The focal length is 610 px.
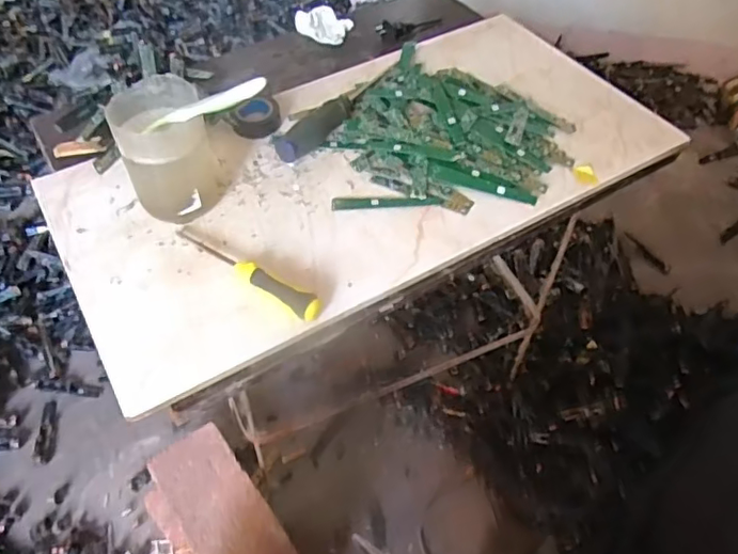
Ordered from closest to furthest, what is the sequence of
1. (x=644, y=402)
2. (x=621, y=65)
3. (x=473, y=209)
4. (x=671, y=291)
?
(x=473, y=209), (x=644, y=402), (x=671, y=291), (x=621, y=65)

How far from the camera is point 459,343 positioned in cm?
97.0

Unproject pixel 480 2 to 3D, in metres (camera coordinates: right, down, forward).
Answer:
(0.245, -0.607, 1.363)

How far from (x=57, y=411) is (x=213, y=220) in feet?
1.73

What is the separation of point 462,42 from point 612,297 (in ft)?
1.64

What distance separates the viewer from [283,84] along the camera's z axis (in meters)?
0.69

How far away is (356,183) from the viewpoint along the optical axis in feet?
1.90

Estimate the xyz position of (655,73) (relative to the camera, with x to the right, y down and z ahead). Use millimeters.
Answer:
(583, -416, 1268)

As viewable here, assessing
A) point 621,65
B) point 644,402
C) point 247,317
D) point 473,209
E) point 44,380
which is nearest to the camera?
point 247,317

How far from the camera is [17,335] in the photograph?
36.66 inches

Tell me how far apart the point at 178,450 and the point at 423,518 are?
13.02 inches

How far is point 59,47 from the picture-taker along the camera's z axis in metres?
1.38

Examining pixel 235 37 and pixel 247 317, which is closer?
pixel 247 317

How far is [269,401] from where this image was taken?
2.973 feet

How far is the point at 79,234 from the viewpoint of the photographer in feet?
1.73

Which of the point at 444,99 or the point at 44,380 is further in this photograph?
the point at 44,380

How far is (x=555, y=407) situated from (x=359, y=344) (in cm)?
29.9

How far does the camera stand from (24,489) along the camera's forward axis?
81.6 cm

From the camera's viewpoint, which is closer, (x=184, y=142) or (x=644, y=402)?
(x=184, y=142)

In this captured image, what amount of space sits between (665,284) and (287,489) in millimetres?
690

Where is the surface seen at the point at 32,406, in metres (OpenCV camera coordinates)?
(-0.496, 0.191, 0.887)

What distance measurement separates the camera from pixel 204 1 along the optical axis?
1447 mm

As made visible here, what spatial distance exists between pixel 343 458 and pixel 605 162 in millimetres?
522
